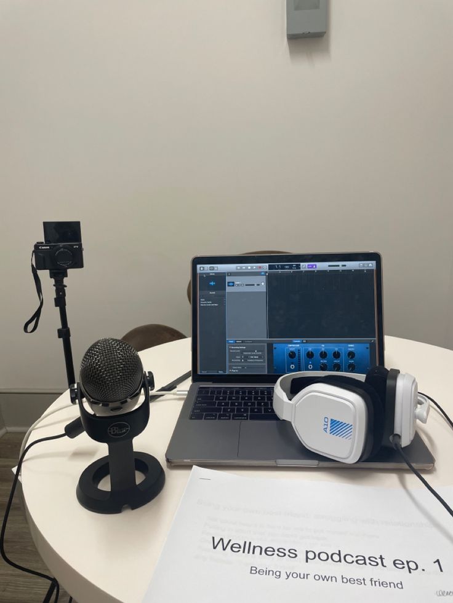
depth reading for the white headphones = 511 millimetres
